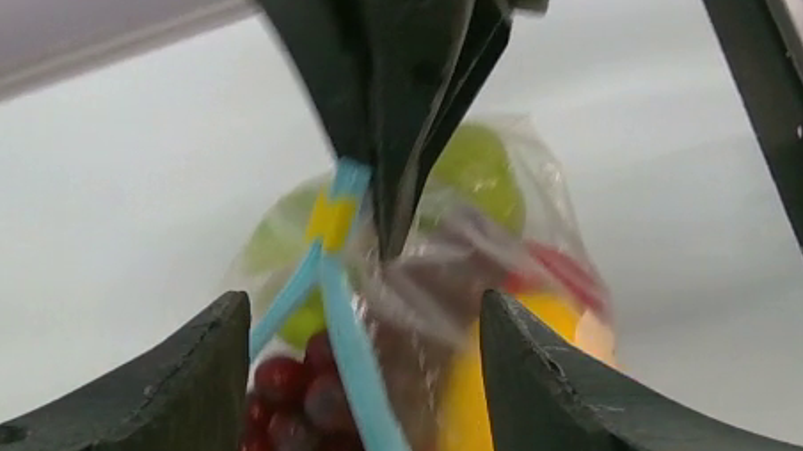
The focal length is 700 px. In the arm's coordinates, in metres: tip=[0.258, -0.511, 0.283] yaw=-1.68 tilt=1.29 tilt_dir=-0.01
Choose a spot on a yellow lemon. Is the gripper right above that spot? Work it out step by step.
Yellow lemon: pixel (462, 421)
Going straight down, the gripper lands at: (459, 387)
Offset right in the image ≈ -0.001 m
Offset up in the image ≈ -0.011 m
Image right, in the arm's axes = (cos(yaw), sin(yaw)) = (cos(-1.68), sin(-1.68)) = (-0.109, -0.994)
Image up, in the arm's axes = (-sin(yaw), cos(yaw)) = (0.994, -0.109)
Move = offset right * image right + offset up * image up = -0.001 * (-0.109, -0.994) + (-0.011) * (0.994, -0.109) = (-0.011, 0.002) m
Target = tip + move = (0.258, -0.511) + (-0.011, 0.002) = (0.247, -0.509) m
Length of the move = sqrt((-0.011)^2 + 0.002^2) = 0.011 m
Lined up (within 0.02 m)? 0.011 < 0.02, so yes
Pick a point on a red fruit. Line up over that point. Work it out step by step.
Red fruit: pixel (281, 380)
Going straight down, the gripper lands at: (459, 387)
Offset right in the image ≈ -0.071 m
Offset up in the image ≈ 0.007 m
Image right, in the arm's axes = (cos(yaw), sin(yaw)) = (cos(-1.68), sin(-1.68)) = (-0.109, -0.994)
Image up, in the arm's axes = (-sin(yaw), cos(yaw)) = (0.994, -0.109)
Move = offset right * image right + offset up * image up = -0.071 * (-0.109, -0.994) + 0.007 * (0.994, -0.109) = (0.015, 0.070) m
Target = tip + move = (0.258, -0.511) + (0.015, 0.070) = (0.273, -0.441) m
Length of the move = sqrt(0.015^2 + 0.070^2) = 0.072 m
Lined up before moving (within 0.02 m)? 0.072 >= 0.02, so no
